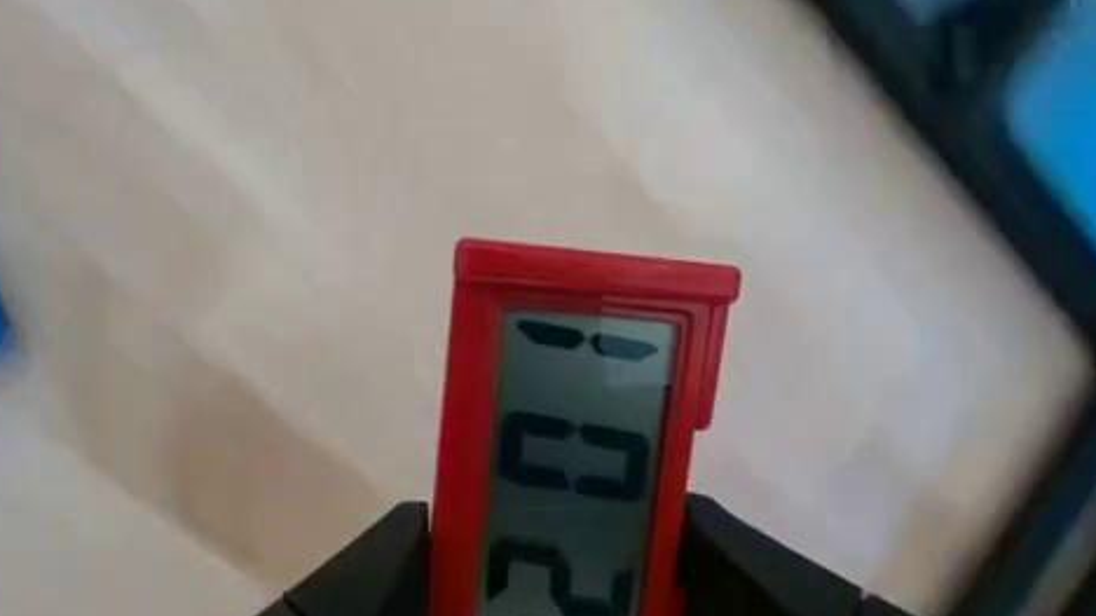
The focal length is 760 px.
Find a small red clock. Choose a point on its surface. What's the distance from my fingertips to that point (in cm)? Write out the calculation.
Where the fingertips would meet: at (560, 537), depth ~ 10.9 cm
Small red clock: at (586, 338), depth ~ 9.4 cm
Ahead = object depth - fingertip depth = 9.4 - 10.9 = -1.5 cm
Right of the fingertips ~ 0.2 cm
Down from the fingertips ~ -2.7 cm
Distance = sqrt(ahead**2 + right**2 + down**2) = sqrt((-1.5)**2 + 0.2**2 + (-2.7)**2) = 3.1 cm
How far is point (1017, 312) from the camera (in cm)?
32.7
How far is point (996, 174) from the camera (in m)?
0.299
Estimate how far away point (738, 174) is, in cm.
28.4
